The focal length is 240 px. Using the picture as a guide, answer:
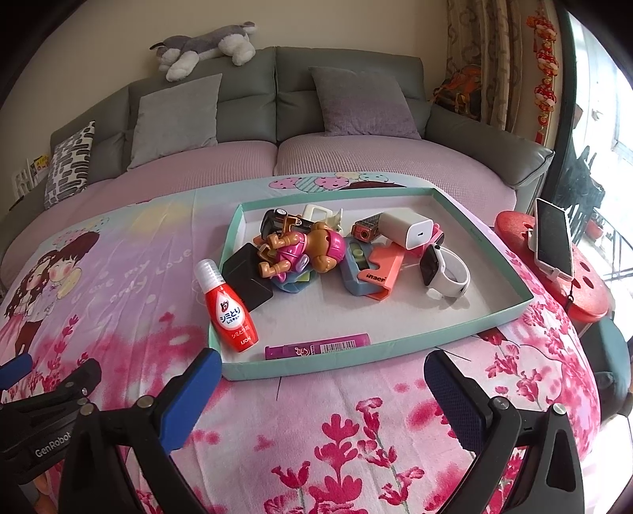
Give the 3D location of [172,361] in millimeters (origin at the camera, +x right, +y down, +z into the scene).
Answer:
(-125, 70, 170)

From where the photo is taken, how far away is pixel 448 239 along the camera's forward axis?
280mm

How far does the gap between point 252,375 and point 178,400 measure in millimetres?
95

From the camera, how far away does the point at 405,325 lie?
19.9 cm

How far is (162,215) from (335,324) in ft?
1.194

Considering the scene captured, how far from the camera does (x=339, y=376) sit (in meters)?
0.168

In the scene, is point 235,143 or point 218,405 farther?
point 235,143

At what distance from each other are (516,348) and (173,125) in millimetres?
1139

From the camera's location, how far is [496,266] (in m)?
0.227

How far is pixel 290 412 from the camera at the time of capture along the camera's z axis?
14.7 cm

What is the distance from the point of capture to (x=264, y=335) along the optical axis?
195 mm

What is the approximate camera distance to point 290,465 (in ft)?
0.385

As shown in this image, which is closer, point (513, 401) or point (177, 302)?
point (513, 401)

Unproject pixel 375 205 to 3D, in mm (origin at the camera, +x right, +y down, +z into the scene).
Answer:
(79, -107, 336)

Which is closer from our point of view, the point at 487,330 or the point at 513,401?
the point at 513,401

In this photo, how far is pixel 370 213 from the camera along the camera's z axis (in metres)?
0.328

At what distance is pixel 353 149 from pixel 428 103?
0.800 m

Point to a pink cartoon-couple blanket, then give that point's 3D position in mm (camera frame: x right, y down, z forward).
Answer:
(356, 415), at (24, 91, 144)
